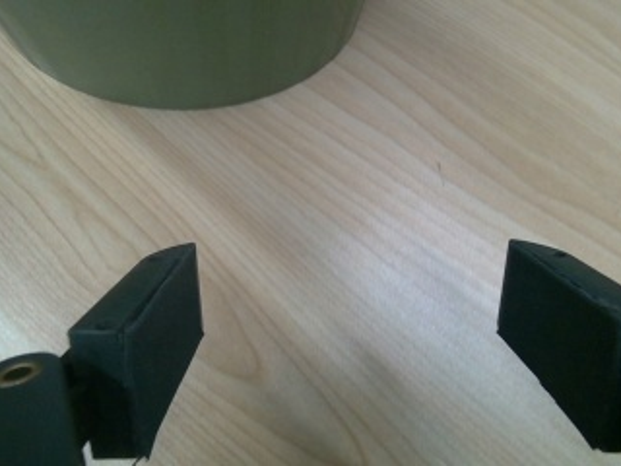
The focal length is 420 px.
Behind the spot at pixel <39, 270>, at a greater camera distance, sits the spot at pixel <616, 257>, by 2.6 cm.
The spot at pixel <616, 257> and the spot at pixel <39, 270> are 20.0 cm apart.
The camera sees the spot at pixel <292, 352> at a depth of 12.9 cm.
In the comparison between the spot at pixel <600, 222> and the spot at pixel <183, 39>, the closer to the camera is the spot at pixel <183, 39>.
distance from the spot at pixel <8, 32> to the spot at pixel <292, 352> is roughly 14.9 cm
The estimated depth of the spot at pixel <177, 338> from the camera is 8.2 cm.
From the viewpoint of this photo, the spot at pixel <8, 32> is 14.8 cm away.
